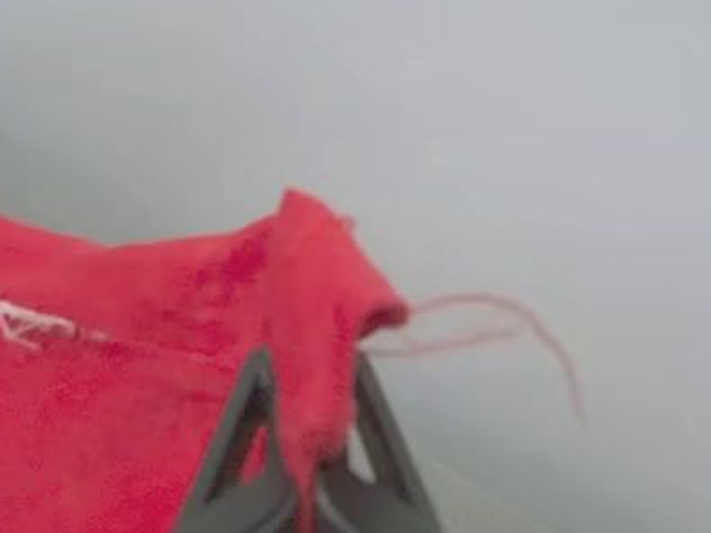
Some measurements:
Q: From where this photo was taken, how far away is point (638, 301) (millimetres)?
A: I'd say 477 millimetres.
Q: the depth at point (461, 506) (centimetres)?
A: It's about 41.9 centimetres away.
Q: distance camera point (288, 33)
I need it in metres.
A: Somewhere near 0.498 metres.
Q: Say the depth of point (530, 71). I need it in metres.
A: 0.447 metres, roughly.
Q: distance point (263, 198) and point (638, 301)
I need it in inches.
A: Around 9.3 inches, point to point.
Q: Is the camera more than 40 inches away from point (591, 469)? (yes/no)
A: No
